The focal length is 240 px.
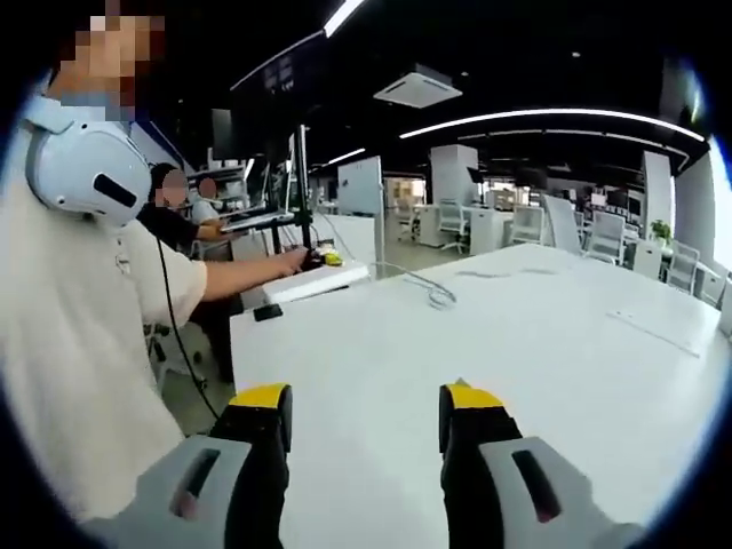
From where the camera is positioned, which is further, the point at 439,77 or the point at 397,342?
the point at 439,77

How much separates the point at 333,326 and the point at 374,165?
7.292 feet

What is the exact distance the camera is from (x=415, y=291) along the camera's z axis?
1.550 feet

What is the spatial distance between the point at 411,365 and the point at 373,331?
0.299 feet

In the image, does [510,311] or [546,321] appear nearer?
[546,321]

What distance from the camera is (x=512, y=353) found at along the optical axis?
9.96 inches

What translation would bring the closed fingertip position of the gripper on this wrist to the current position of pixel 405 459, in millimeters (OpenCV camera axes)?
(20, 84, 18)

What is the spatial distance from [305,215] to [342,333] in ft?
2.393

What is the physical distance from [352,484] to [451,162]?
6818mm

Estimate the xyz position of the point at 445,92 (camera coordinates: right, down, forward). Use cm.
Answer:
(108.3, -251.7, 240.8)

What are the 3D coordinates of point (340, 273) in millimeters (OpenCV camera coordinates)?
(-51, -8, 492)

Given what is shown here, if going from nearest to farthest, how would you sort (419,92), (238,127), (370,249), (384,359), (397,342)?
(384,359) → (397,342) → (238,127) → (370,249) → (419,92)

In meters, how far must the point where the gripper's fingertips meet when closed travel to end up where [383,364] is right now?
0.144

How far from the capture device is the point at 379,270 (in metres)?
2.525

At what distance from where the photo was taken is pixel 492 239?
3.150 m

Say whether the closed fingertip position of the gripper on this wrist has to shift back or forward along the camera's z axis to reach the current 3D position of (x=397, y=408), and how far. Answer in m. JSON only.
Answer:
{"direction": "forward", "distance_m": 0.071}

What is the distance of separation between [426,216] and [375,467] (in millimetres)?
4422

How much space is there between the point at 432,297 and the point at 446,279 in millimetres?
111

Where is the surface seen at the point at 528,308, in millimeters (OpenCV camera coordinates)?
(296, 55, 362)

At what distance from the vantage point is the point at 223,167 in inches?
138.02

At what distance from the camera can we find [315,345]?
0.304 m

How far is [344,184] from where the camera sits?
281.8 cm

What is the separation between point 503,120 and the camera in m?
3.673

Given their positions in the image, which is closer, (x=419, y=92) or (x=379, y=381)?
(x=379, y=381)

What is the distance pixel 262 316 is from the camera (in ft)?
1.243

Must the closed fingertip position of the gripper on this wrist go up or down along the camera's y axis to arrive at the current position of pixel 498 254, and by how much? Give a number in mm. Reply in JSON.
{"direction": "up", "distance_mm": 135}

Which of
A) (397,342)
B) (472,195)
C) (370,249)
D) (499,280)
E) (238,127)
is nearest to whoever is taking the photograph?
(397,342)
